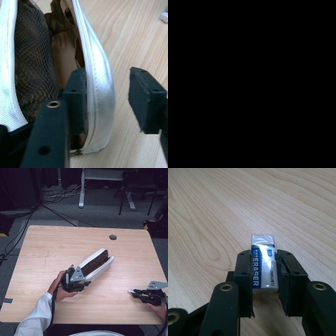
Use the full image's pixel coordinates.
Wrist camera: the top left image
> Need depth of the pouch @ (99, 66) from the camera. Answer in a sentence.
Its depth is about 101 millimeters.
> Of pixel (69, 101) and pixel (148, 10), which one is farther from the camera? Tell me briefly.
pixel (148, 10)
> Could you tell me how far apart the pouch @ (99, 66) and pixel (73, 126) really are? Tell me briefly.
Approximately 42 millimeters.
